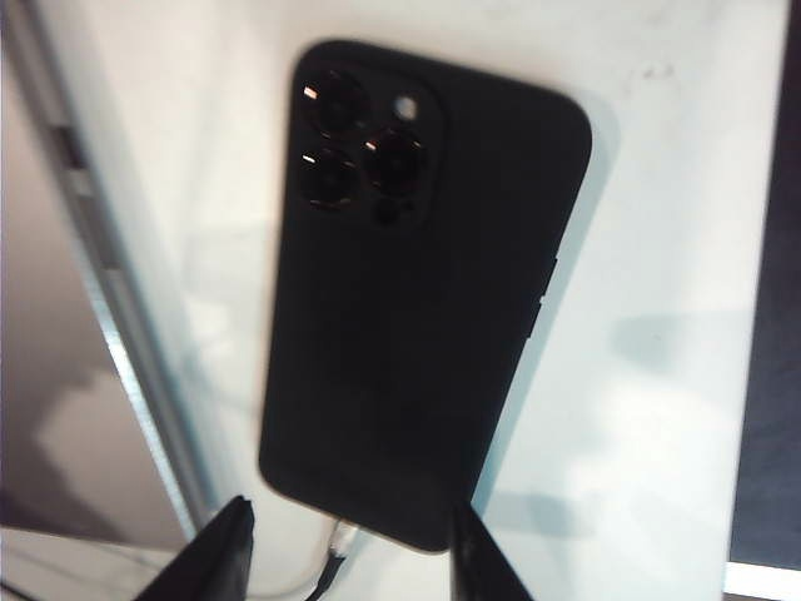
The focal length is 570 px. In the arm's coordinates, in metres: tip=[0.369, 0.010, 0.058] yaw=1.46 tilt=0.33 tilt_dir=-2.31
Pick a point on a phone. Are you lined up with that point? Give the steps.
Phone: pixel (419, 302)
Going straight down, the gripper lands at: (457, 329)
Offset right in the image ≈ -0.012 m
Offset up in the image ≈ 0.008 m
Image right, in the arm's axes = (cos(yaw), sin(yaw)) = (cos(1.46), sin(1.46)) = (0.111, 0.994)
Image up, in the arm's axes = (-sin(yaw), cos(yaw)) = (-0.994, 0.111)
Move = offset right × image right + offset up × image up = -0.012 × (0.111, 0.994) + 0.008 × (-0.994, 0.111) = (-0.009, -0.011) m
New position = tip + move = (0.369, 0.010) + (-0.009, -0.011) = (0.360, -0.001) m
Distance to move = √((-0.009)² + (-0.011)²) = 0.014 m
Lined up (within 0.02 m)? 0.014 < 0.02, so yes
